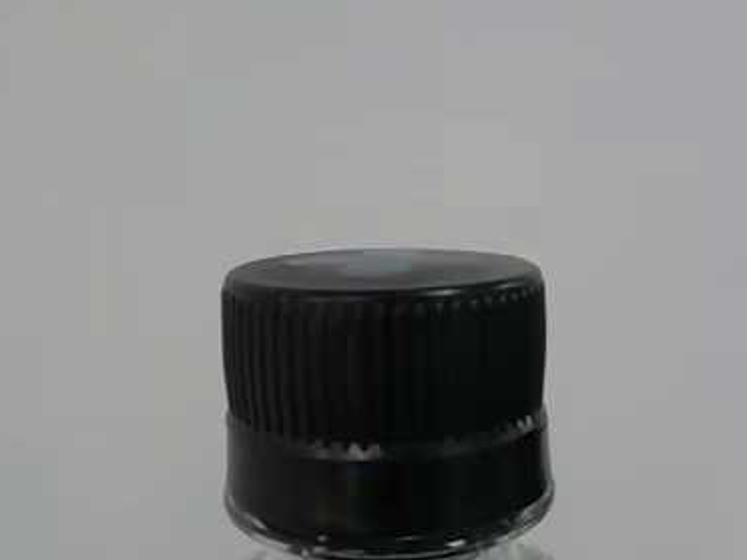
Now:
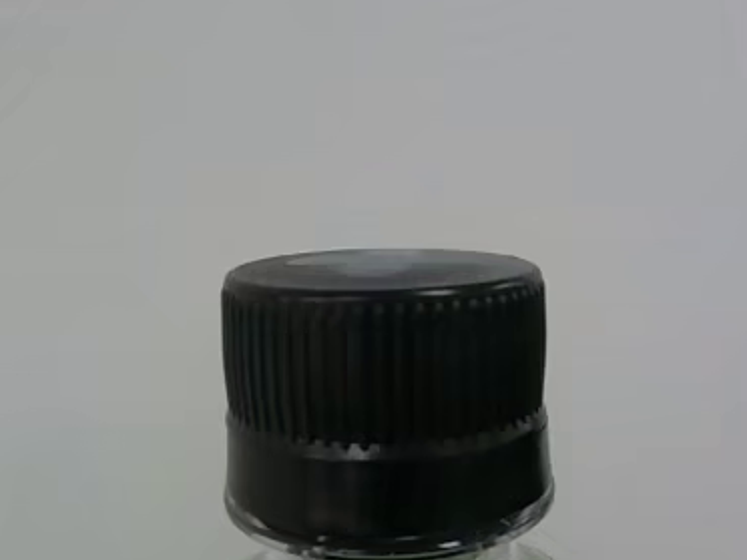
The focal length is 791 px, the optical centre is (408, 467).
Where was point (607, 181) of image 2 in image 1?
[560, 268]
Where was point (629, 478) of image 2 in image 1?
[569, 518]
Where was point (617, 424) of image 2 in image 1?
[561, 472]
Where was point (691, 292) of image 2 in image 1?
[630, 361]
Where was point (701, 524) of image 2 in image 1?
[632, 558]
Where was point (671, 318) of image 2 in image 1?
[611, 383]
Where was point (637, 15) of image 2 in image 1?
[592, 127]
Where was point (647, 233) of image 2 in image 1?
[593, 312]
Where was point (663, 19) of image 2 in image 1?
[614, 130]
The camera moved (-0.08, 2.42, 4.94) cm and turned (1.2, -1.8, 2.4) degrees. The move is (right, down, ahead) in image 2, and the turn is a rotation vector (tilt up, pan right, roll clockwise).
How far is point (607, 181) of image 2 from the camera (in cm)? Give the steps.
Match in image 1: (560, 268)
Lens distortion: small
Without the rotation = (560, 268) rotated by (-1.2, 1.8, -2.4) degrees = (577, 278)
Parallax in y = 278 - 181 = 97 px
Pixels from centre = 278 - 467 = -189 px
Depth = (focal length * move down - pixels from centre * move ahead) / parallax = (791 * 2.42 - (-189) * 4.94) / 97 = (1914.22 - (-933.66)) / 97 = 2847.88 / 97 = 29.4 cm
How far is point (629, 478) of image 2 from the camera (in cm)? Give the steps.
Match in image 1: (569, 518)
Lens distortion: small
Without the rotation = (569, 518) rotated by (-1.2, 1.8, -2.4) degrees = (598, 528)
Parallax in y = 528 - 478 = 50 px
Pixels from centre = 528 - 467 = 61 px
Depth = (focal length * move down - pixels from centre * move ahead) / parallax = (791 * 2.42 - 61 * 4.94) / 50 = (1914.22 - 301.34) / 50 = 1612.88 / 50 = 32.3 cm
